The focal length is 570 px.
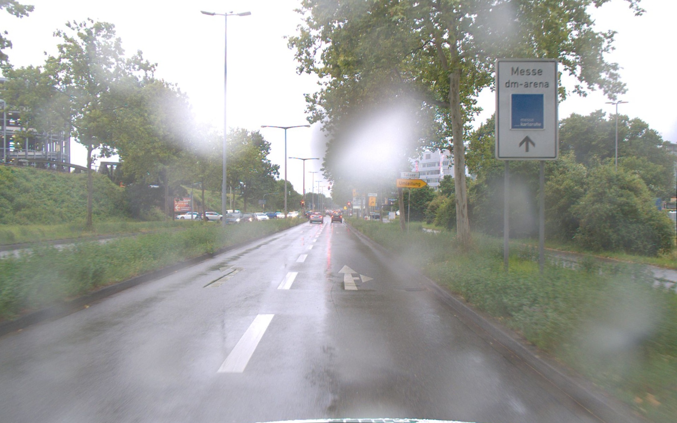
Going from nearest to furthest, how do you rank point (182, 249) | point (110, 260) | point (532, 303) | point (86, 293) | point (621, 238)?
point (532, 303), point (86, 293), point (110, 260), point (182, 249), point (621, 238)

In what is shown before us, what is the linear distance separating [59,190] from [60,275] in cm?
5800

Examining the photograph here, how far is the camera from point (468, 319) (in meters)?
8.40

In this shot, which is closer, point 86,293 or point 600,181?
point 86,293

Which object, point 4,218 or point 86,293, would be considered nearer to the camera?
point 86,293

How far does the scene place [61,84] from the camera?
3047cm

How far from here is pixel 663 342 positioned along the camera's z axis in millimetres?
4987

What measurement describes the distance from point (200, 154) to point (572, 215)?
30.1 metres

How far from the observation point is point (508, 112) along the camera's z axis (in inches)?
395

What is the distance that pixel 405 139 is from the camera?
31.6 metres

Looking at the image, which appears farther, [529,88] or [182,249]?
[182,249]

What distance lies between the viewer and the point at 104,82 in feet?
97.1

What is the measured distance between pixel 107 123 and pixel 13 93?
4511mm

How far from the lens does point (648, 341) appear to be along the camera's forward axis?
5153 millimetres

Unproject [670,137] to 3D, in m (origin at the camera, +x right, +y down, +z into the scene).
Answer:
(5.41, -1.11, 9.44)

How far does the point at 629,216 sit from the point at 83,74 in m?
28.6

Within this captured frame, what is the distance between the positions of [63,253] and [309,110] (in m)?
23.6

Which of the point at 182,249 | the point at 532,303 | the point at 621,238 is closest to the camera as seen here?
the point at 532,303

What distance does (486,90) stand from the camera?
10.1 metres

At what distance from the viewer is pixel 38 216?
160 feet

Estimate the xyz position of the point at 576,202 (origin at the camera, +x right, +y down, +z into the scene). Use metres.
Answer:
(10.44, -0.23, 25.53)

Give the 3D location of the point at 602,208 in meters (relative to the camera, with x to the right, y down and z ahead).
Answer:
(9.94, 0.00, 21.90)

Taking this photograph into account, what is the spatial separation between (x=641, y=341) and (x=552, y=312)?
906mm
